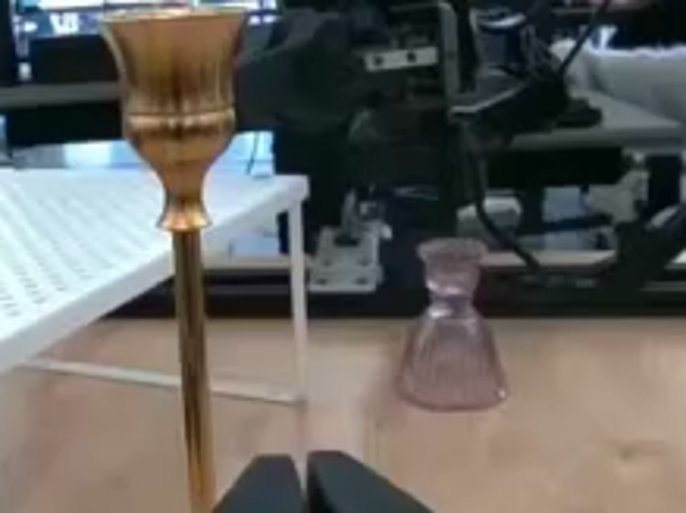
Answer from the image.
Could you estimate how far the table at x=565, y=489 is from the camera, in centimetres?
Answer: Approx. 51 centimetres
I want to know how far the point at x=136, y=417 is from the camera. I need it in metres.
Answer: Approx. 0.59 metres
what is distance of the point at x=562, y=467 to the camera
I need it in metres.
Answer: Approx. 0.53 metres
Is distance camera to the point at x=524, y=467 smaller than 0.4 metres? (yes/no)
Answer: No
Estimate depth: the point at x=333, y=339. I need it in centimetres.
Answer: Approx. 72 centimetres
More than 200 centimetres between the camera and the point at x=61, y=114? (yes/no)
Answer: No
